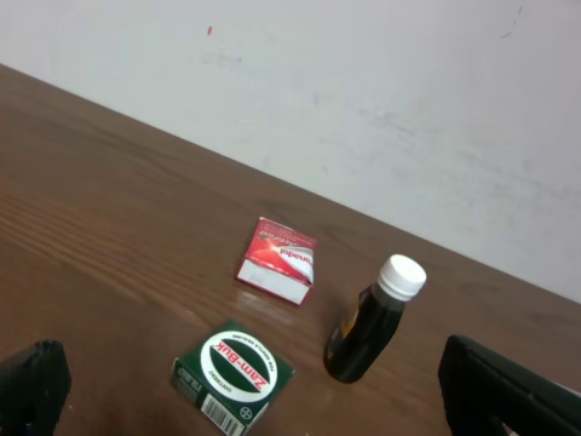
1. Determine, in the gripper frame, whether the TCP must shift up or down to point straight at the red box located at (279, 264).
down
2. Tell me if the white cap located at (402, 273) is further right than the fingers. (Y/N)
Y
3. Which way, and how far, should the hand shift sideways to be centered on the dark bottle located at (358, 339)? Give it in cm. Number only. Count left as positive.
-8.7
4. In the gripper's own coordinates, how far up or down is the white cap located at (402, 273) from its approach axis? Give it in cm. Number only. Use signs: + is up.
-8.4
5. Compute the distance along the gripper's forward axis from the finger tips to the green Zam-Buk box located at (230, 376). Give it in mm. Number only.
115
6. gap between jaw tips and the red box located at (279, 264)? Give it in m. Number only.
0.276
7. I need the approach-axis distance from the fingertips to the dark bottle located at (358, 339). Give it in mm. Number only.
159
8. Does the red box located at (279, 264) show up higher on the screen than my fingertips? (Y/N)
Y
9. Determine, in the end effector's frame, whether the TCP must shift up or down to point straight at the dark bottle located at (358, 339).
down
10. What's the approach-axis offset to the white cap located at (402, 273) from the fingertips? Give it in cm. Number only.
16.2
